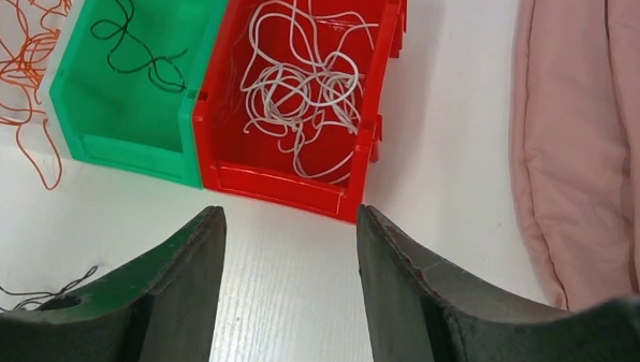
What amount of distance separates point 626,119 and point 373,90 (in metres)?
0.175

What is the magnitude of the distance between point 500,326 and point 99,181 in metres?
0.407

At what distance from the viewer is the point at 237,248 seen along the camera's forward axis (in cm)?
36.0

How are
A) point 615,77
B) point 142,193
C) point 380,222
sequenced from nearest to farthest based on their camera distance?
point 380,222
point 615,77
point 142,193

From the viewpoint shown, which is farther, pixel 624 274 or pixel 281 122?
pixel 281 122

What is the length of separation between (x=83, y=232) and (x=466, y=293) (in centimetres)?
38.1

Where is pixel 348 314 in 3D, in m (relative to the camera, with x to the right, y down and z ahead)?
(0.020, 0.095, 0.337)

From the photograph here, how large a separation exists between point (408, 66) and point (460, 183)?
0.336ft

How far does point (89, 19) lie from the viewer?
0.342m

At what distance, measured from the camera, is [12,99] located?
419 millimetres

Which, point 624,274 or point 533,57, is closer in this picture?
point 624,274

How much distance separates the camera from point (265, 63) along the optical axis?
37.0 centimetres

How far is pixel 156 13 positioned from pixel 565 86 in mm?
345

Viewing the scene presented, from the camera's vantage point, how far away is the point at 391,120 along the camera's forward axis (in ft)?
1.198

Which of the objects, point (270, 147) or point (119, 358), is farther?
point (270, 147)

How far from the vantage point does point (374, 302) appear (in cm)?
11.8

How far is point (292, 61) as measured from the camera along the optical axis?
0.377 m

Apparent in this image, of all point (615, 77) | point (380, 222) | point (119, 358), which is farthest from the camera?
point (615, 77)

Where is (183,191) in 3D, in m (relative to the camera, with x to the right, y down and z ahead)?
(-0.114, 0.009, 0.379)

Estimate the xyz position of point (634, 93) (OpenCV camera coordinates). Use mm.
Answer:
(212, -59, 323)

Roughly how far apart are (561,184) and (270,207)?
8.14 inches

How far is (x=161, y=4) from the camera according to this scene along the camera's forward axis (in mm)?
413

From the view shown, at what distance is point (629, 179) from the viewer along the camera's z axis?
0.318 metres
